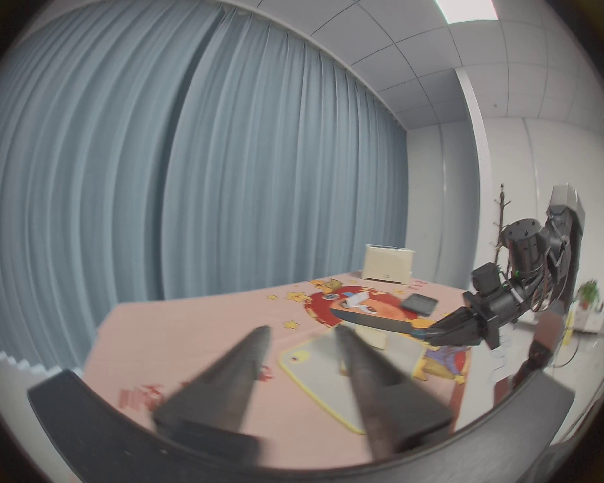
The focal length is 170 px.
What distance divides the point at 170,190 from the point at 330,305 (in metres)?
0.884

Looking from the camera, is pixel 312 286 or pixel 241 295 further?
pixel 312 286

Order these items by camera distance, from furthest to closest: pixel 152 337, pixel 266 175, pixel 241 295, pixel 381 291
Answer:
pixel 266 175, pixel 381 291, pixel 241 295, pixel 152 337

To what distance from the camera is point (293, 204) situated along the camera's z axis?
1.186m

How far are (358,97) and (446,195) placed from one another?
192.7 cm

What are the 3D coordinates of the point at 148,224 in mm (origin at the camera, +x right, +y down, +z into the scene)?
(-743, -81, 647)

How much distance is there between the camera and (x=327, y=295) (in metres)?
0.570

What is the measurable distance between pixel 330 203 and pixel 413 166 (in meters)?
2.198

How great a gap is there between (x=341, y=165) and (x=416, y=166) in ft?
6.394

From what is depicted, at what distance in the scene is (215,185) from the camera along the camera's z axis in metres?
0.885

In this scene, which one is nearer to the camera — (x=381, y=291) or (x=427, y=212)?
(x=381, y=291)

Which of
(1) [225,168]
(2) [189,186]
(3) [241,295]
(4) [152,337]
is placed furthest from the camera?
(1) [225,168]

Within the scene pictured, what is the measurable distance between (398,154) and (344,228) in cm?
180.7

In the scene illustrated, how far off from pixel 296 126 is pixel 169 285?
1.351 meters

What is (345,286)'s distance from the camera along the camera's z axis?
0.672m

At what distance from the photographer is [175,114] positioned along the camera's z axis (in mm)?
639

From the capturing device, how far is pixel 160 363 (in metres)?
0.187

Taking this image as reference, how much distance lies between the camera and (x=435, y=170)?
2.210 metres

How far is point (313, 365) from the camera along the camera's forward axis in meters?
0.252

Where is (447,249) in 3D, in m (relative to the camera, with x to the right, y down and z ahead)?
(2.236, 0.127, 2.150)

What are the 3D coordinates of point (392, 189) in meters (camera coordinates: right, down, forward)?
(1.279, -0.736, 2.188)

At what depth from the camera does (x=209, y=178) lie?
2.728 feet

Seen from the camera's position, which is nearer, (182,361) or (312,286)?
(182,361)
